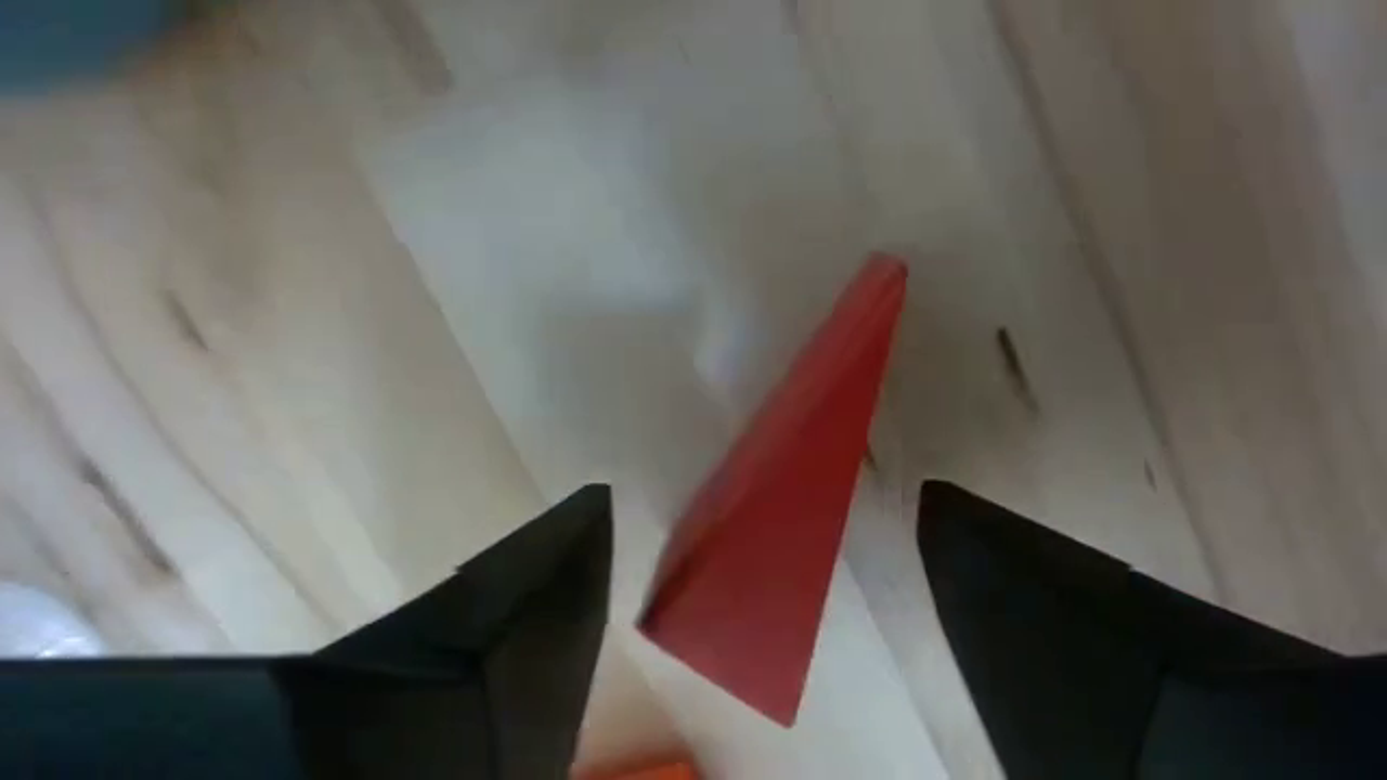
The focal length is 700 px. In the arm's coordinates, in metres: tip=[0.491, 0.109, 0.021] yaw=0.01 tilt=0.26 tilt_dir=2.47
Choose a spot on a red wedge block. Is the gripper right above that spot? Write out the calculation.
Red wedge block: pixel (785, 510)
Spot straight below the gripper: (764, 519)
Error right in the picture ≈ 0.005 m
Error up in the picture ≈ 0.009 m
Picture right, in the arm's axes = (cos(yaw), sin(yaw)) = (cos(0.01), sin(0.01)) = (1.000, 0.010)
Picture up, in the arm's axes = (-sin(yaw), cos(yaw)) = (-0.010, 1.000)
Move = error right · picture right + error up · picture up = 0.005 · (1.000, 0.010) + 0.009 · (-0.010, 1.000) = (0.005, 0.009) m
New position = tip + move = (0.491, 0.109) + (0.005, 0.009) = (0.496, 0.118) m
Distance to move = √(0.005² + 0.009²) = 0.010 m
Lined up (within 0.02 m)? 0.010 < 0.02, so yes
